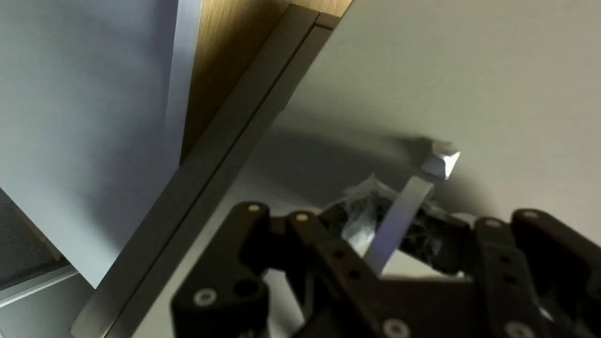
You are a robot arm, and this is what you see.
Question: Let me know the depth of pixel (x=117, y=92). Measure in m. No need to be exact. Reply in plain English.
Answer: The range from the camera to pixel (x=117, y=92) is 0.33 m.

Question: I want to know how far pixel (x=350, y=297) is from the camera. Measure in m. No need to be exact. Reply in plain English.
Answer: In camera coordinates, pixel (x=350, y=297) has a depth of 0.08 m.

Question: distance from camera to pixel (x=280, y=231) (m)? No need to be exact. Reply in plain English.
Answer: The camera is separated from pixel (x=280, y=231) by 0.12 m.

